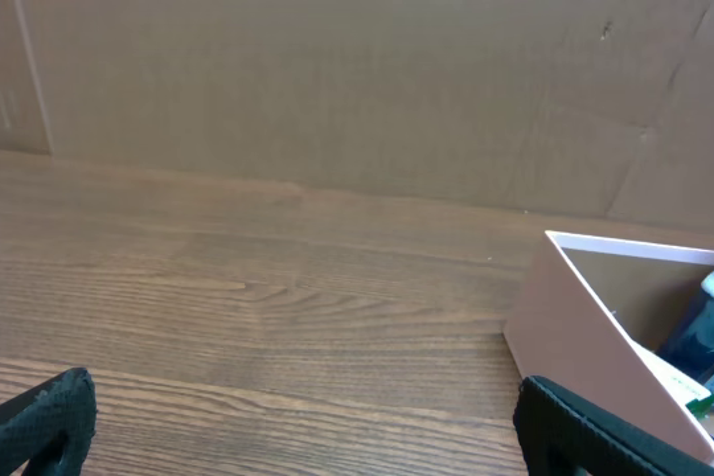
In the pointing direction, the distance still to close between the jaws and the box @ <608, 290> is 8.6 inches.
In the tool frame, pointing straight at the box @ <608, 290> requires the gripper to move down.
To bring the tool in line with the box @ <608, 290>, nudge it right.
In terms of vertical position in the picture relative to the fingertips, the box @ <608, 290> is further up.
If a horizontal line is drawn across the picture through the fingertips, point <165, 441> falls below it.
